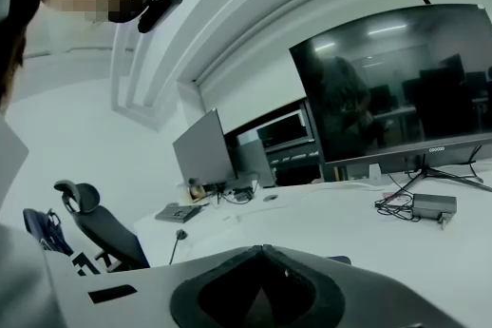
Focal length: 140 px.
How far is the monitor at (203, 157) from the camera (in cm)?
78.9
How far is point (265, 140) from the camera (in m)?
1.07
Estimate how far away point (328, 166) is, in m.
0.39
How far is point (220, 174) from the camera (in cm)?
73.6
